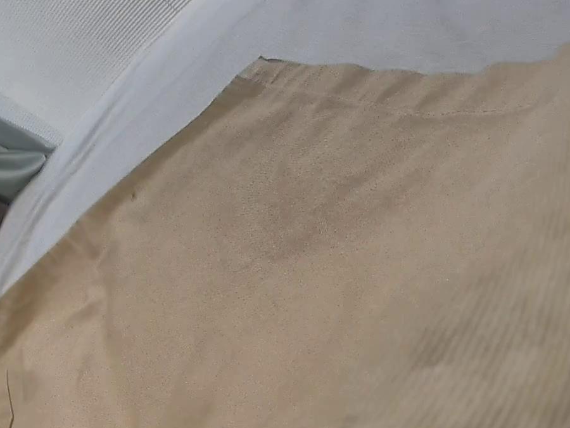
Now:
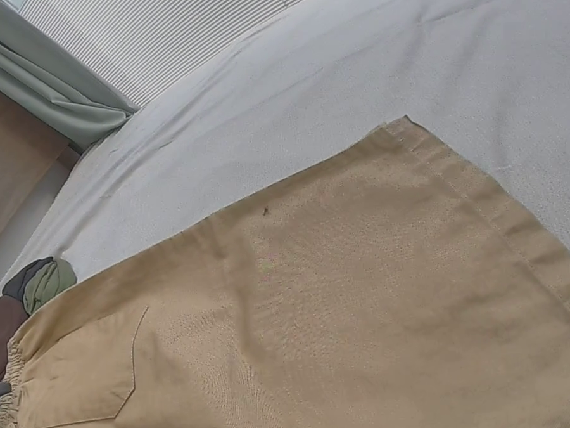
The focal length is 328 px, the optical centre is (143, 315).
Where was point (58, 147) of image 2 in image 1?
out of view
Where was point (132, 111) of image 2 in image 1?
[50, 150]
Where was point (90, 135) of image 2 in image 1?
[14, 183]
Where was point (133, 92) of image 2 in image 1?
[49, 133]
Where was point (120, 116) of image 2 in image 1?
[39, 158]
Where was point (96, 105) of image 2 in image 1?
[13, 152]
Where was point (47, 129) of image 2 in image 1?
out of view
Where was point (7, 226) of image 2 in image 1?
out of view
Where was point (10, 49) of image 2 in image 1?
out of view
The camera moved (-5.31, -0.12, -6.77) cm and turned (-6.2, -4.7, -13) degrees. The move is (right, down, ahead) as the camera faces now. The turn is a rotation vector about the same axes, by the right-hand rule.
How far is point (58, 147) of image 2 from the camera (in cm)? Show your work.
Match in image 1: out of view, so can't triangulate
Depth ≈ 129.7 cm
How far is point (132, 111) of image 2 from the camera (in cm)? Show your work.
Match in image 1: (50, 150)
Lens distortion: too large to triangulate
Depth ≈ 116.5 cm
